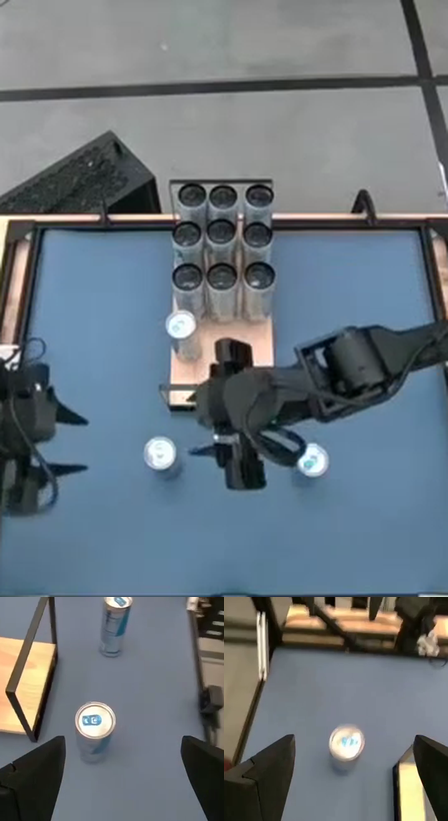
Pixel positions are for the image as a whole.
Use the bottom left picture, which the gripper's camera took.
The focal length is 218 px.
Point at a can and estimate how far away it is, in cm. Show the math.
Position in the image: (93, 729)
Edges: (75, 732), (112, 732)
Apparent size = 112 - 75 = 37 px
Real size ≈ 5.4 cm
Distance from the camera = focal length × real size / apparent size = 218 × 5.4 / 37 = 31.8 cm
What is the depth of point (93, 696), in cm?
49.9
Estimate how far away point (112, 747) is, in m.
0.450
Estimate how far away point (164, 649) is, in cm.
58.4
